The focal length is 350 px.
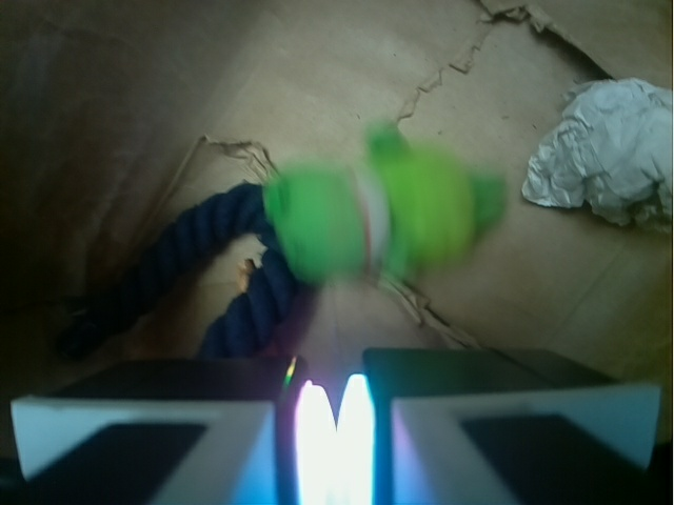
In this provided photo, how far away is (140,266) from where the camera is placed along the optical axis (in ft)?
0.460

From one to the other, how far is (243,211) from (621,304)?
0.477ft

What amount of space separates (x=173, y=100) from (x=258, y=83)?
3.9 cm

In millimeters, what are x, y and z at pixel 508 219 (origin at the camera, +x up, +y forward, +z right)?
(15, 128, 70)

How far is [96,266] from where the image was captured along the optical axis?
0.515ft

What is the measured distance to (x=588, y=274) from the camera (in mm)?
120

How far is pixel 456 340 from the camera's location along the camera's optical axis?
0.133m

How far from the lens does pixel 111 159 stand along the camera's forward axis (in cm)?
14.7

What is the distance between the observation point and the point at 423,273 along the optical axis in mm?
136

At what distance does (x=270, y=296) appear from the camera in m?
0.125

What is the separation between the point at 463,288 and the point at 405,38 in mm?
103

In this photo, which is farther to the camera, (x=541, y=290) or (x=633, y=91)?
(x=541, y=290)

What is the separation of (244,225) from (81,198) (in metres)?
0.072

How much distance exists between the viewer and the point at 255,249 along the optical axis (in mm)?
156

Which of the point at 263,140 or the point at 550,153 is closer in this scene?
the point at 550,153

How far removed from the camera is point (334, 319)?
0.148 metres

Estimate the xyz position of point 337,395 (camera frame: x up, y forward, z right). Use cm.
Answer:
(-5.9, 14.8, 0.7)

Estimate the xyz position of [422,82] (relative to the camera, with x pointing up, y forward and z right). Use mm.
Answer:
(70, 135, 41)

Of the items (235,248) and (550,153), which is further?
(235,248)

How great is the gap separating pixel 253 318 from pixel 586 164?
115 millimetres

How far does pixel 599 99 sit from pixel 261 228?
0.387 feet
